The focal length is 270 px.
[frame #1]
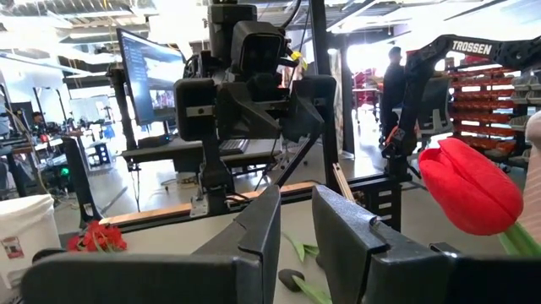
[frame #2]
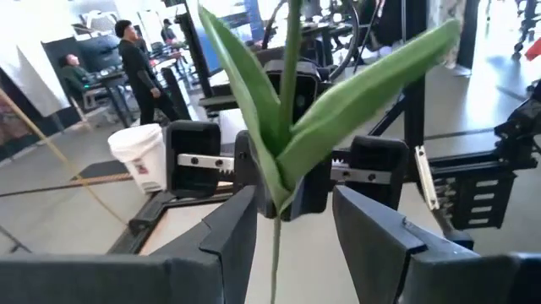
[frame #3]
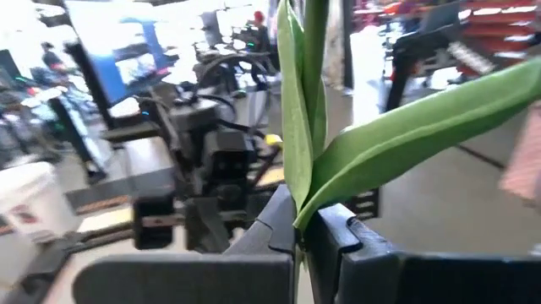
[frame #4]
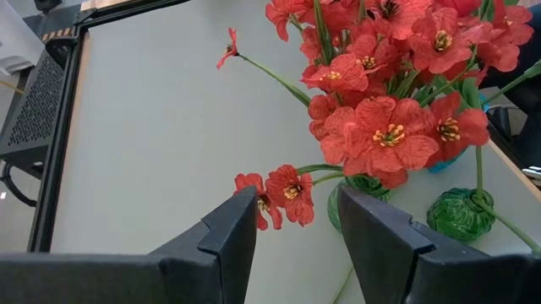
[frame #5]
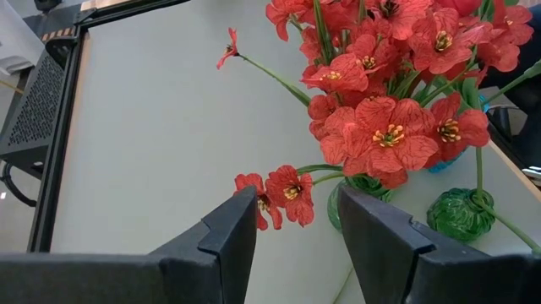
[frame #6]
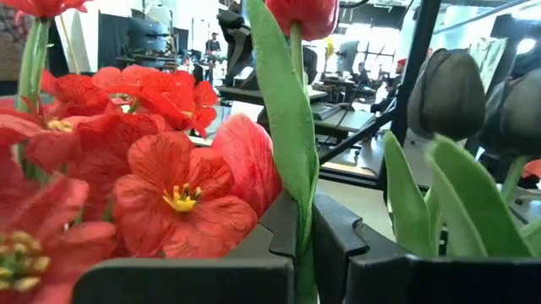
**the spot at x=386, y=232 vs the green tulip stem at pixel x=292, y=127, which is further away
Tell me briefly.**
That's the spot at x=386, y=232.

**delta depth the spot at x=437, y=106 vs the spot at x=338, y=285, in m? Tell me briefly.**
About 0.07 meters.

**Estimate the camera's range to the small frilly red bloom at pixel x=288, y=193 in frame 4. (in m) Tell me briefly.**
Around 0.14 meters.

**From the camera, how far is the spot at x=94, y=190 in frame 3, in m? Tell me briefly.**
That's 3.06 meters.

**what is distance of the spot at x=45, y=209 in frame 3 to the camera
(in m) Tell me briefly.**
I'd say 2.16 meters.

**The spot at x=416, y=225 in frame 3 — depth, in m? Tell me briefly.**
That's 1.73 meters.

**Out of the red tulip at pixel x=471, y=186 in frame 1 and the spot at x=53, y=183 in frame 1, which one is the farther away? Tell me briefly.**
My answer is the spot at x=53, y=183 in frame 1.

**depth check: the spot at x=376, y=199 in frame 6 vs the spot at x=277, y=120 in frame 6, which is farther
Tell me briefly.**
The spot at x=376, y=199 in frame 6 is more distant.

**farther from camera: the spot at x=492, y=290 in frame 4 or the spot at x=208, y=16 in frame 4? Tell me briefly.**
The spot at x=208, y=16 in frame 4, by depth.

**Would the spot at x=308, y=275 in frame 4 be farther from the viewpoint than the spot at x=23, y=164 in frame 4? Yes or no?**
No.

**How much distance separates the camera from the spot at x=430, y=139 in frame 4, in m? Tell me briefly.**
Roughly 0.11 meters from the viewpoint.

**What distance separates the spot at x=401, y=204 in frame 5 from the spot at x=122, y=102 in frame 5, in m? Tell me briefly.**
I get 0.57 meters.

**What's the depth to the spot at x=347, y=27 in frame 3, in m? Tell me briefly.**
Roughly 3.94 meters from the viewpoint.

